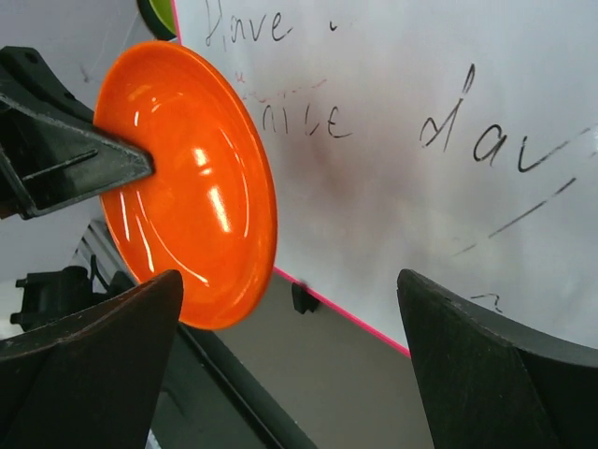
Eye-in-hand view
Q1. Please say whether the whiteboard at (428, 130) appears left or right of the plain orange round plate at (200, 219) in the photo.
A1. Right

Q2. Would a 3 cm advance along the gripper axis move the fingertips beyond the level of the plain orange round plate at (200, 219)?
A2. No

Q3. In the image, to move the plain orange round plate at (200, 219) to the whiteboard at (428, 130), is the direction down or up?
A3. Up

